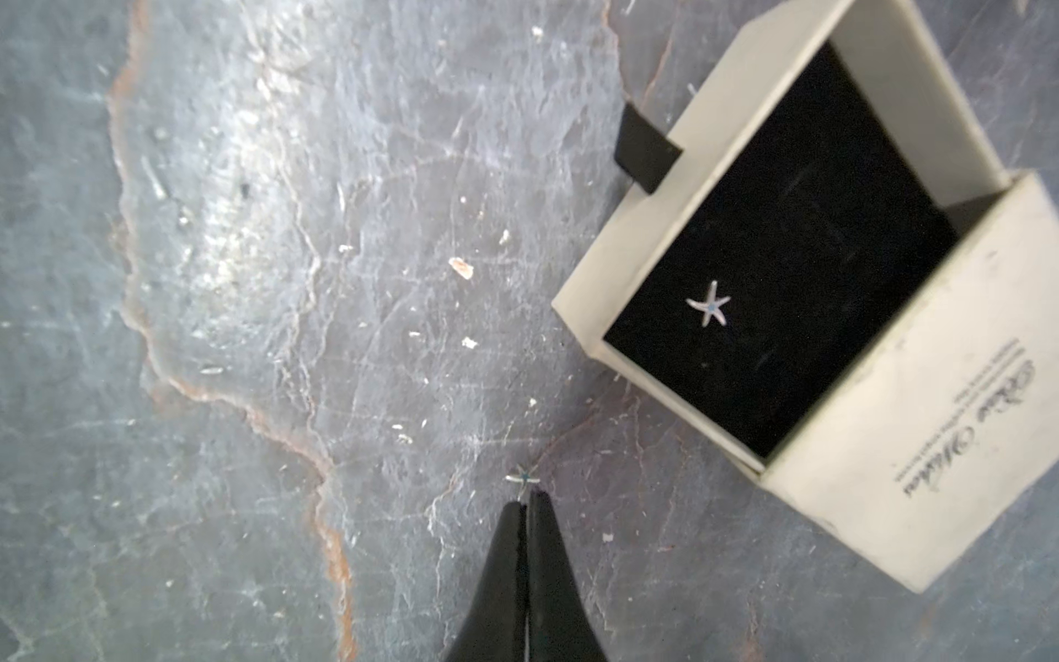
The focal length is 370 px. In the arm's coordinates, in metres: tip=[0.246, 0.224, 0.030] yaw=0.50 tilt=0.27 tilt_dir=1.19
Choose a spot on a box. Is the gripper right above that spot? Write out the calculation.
Box: pixel (869, 384)
Going straight down, the gripper lands at: (509, 475)
Offset right in the image ≈ 0.074 m
Offset up in the image ≈ 0.040 m
Image right, in the arm's axes = (cos(yaw), sin(yaw)) = (cos(0.50), sin(0.50)) = (0.878, 0.479)
Image up, in the arm's axes = (-sin(yaw), cos(yaw)) = (-0.479, 0.878)
Move = offset right × image right + offset up × image up = 0.074 × (0.878, 0.479) + 0.040 × (-0.479, 0.878) = (0.046, 0.071) m
Goal = tip + move = (0.246, 0.224) + (0.046, 0.071) = (0.292, 0.295) m
Length of the move = √(0.046² + 0.071²) = 0.085 m
Lined up (within 0.02 m)? 0.085 ≥ 0.02, so no
